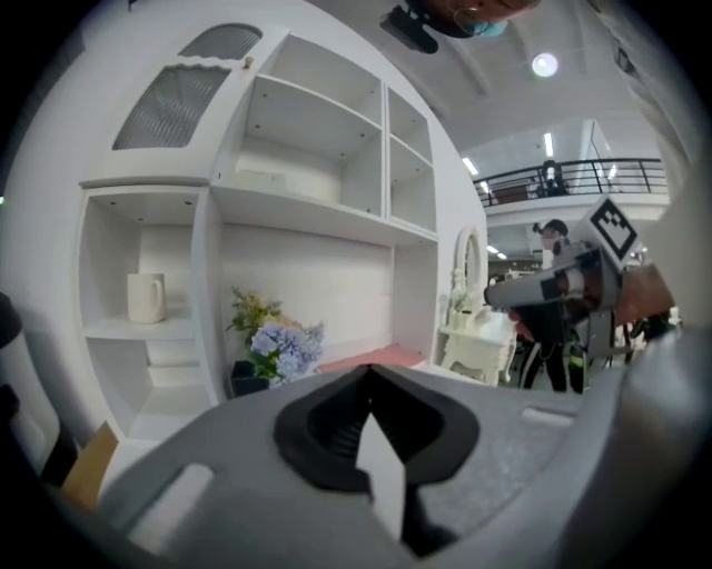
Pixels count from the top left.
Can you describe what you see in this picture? A gripper faces a white shelving unit with a mug and a flower arrangement, while a white dressing table, a person and robotic equipment are visible in a large indoor space on the right.
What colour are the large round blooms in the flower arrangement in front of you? The large blooms are a bluish-lavender colour.
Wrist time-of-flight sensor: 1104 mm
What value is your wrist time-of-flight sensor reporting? My wrist time-of-flight sensor is reporting 1104 mm.
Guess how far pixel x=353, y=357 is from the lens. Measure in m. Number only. 0.702
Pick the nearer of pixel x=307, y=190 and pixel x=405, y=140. pixel x=307, y=190
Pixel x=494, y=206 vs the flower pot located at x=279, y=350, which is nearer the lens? flower pot located at x=279, y=350
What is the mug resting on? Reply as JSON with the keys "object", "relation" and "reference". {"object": "mug", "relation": "on", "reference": "white shelf"}
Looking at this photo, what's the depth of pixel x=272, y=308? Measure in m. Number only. 0.516
